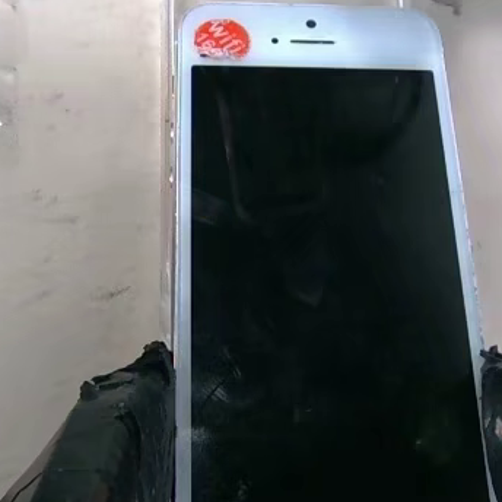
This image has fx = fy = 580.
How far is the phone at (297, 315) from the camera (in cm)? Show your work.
Actual size ≈ 5.4 cm
Edge pixels: (174, 315), (476, 315)
Apparent size = 476 − 174 = 302 px
Distance = focal length × actual size ÷ apparent size = 580 × 5.4 ÷ 302 = 10.4 cm
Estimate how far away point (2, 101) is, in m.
0.135
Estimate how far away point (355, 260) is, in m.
0.104
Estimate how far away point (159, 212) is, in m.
0.133
